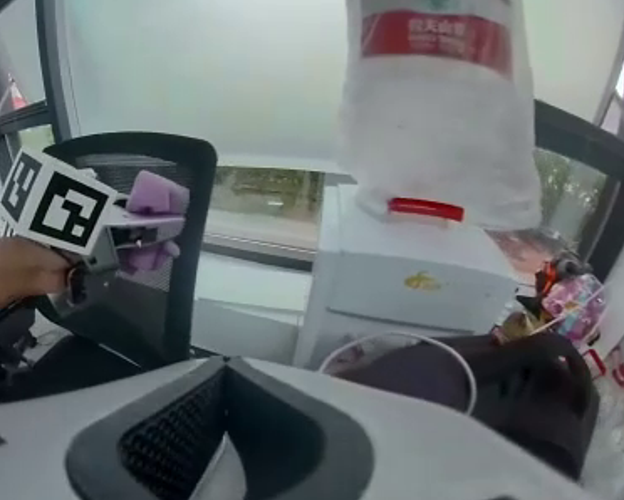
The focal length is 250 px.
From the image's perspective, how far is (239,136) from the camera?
887 millimetres

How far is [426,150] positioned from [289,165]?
68.6 cm

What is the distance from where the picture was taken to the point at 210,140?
2.933 ft

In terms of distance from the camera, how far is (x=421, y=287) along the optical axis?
359 mm

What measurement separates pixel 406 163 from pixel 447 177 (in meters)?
0.056

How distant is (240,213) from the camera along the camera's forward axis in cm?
124.4

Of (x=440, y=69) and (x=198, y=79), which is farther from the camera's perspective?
(x=198, y=79)

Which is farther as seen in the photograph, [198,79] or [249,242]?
[249,242]

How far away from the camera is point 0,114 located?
711mm

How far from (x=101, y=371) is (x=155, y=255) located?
465 millimetres

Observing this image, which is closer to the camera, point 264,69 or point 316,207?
point 264,69

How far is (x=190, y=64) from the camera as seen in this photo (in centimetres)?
73.0

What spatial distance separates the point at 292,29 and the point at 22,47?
65.02 inches

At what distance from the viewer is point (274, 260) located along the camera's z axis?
1.081 m

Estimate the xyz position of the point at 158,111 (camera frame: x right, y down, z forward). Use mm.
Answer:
(-604, -587, 826)

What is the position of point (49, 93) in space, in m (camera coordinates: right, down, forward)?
(-1.178, -0.765, 0.633)

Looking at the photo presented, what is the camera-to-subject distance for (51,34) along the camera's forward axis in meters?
0.501
